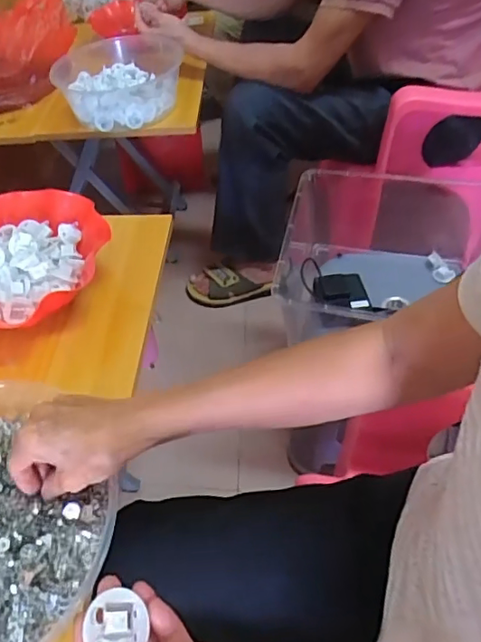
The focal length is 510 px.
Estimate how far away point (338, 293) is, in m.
0.767
